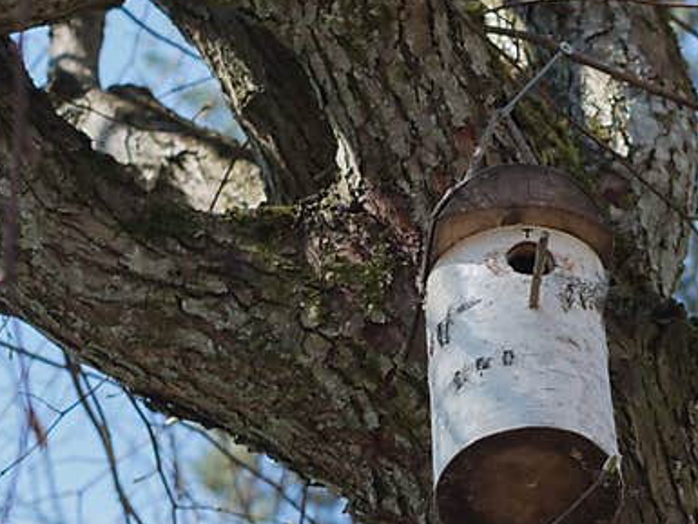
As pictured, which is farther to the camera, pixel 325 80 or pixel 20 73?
pixel 325 80

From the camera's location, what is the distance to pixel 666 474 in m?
4.29

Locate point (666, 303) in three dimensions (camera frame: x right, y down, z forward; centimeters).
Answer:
(41, 5, 464)

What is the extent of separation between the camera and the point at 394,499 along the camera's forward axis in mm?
4382

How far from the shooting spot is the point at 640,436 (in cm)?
430

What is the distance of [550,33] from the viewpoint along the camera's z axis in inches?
222

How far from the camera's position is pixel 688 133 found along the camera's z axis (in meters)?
5.34

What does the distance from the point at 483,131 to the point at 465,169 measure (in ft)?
0.26

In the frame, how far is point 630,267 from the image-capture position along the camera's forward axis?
4737mm

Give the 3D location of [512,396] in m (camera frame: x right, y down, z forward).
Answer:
(0.17, 0.14, 3.72)

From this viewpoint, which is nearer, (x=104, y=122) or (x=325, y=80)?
(x=325, y=80)

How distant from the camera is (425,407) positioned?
4.34 meters

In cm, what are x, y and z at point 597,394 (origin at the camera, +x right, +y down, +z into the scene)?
(27, 14, 385)

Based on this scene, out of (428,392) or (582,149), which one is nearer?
(428,392)

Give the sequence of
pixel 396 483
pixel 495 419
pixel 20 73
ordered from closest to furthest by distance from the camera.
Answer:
pixel 20 73 < pixel 495 419 < pixel 396 483

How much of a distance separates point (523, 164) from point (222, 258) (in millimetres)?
510

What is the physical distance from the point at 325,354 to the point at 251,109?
0.82 meters

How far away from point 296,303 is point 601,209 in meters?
0.41

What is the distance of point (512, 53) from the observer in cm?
549

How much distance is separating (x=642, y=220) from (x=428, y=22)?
48 centimetres

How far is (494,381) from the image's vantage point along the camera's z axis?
3.76 meters

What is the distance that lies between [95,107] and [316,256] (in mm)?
1534

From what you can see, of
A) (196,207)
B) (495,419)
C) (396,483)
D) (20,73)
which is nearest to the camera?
(20,73)
